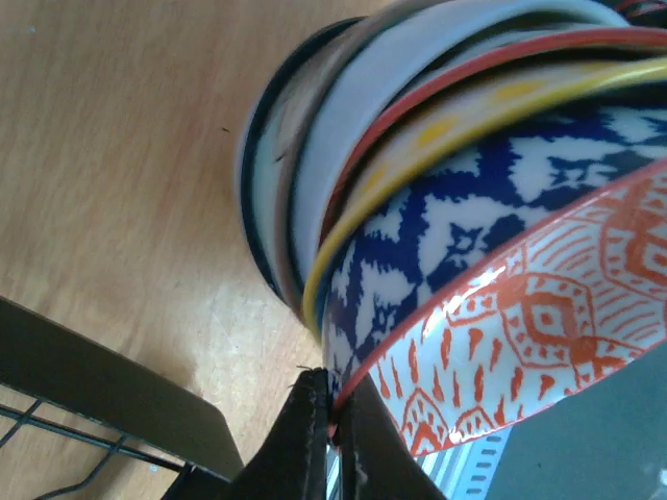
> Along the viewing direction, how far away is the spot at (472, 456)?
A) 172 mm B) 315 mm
B
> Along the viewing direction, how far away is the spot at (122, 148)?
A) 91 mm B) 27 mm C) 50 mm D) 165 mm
D
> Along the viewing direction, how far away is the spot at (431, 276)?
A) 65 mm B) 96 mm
A
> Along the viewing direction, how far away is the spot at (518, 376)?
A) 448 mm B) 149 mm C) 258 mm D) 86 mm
B
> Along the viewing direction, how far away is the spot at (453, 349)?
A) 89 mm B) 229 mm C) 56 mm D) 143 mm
D
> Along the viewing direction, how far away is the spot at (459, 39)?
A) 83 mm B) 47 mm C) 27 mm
A
